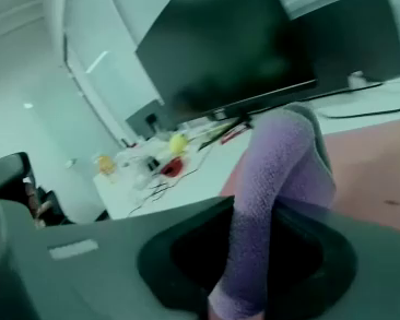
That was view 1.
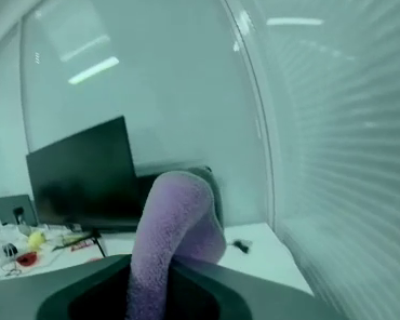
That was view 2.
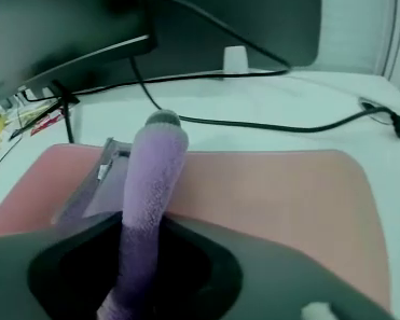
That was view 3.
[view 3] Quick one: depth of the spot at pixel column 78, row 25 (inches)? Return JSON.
{"estimate_in": 4.2}

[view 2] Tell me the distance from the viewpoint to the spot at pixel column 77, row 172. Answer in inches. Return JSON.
{"estimate_in": 20.1}

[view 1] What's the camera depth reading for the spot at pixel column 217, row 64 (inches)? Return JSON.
{"estimate_in": 15.9}

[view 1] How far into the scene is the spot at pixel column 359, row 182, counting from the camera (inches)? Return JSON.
{"estimate_in": 7.3}

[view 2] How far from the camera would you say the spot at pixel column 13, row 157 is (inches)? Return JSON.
{"estimate_in": 27.8}

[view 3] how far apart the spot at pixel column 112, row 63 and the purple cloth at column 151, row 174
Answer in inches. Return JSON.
{"estimate_in": 14.2}

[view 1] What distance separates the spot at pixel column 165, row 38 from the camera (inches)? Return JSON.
{"estimate_in": 18.5}

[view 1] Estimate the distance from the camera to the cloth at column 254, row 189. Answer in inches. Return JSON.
{"estimate_in": 3.3}

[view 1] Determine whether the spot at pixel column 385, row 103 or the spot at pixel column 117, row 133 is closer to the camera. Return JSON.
{"estimate": "spot at pixel column 385, row 103"}

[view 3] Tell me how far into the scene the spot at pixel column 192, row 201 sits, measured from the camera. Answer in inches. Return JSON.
{"estimate_in": 6.1}

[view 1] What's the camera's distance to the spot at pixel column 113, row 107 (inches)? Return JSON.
{"estimate_in": 73.2}

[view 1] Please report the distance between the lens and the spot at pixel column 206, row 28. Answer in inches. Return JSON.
{"estimate_in": 13.7}

